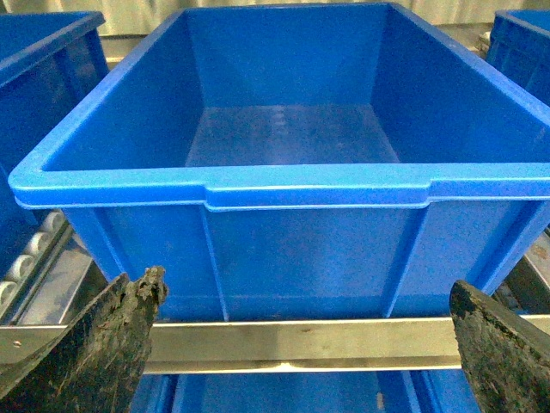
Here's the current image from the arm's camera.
How far above or below the gripper's pointing line does the steel bar located at x=301, y=340 sit in the in-hand camera in inches? Reply in plain English.
In the wrist view, the vertical jog that puts the tool tip in line with the steel bar located at x=301, y=340 is 6.6 inches down.
Fingertips to the empty blue box located at x=224, y=184, what's the distance in inches? Reply in plain English.
Distance from the claw tips to the empty blue box located at x=224, y=184 is estimated at 3.6 inches.
In the photo, does the steel bar located at x=301, y=340 appear to the left of the hand? (yes/no)
no
What's the camera's distance to the steel bar located at x=301, y=340 in inches? Reply in plain English.
The image puts the steel bar located at x=301, y=340 at a depth of 11.2 inches.
